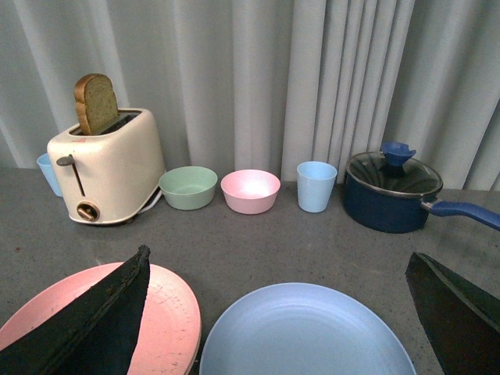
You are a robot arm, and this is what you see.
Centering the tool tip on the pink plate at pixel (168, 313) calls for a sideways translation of 11.4 cm left.
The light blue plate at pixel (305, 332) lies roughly 32.8 cm from the fingertips.
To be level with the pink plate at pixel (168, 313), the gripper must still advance 18.9 cm.
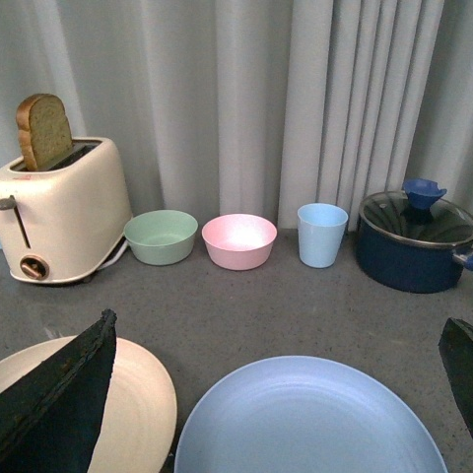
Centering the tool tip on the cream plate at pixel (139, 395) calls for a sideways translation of 11.3 cm left.
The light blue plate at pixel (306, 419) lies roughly 32.7 cm from the fingertips.
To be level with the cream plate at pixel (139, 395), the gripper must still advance 18.9 cm.
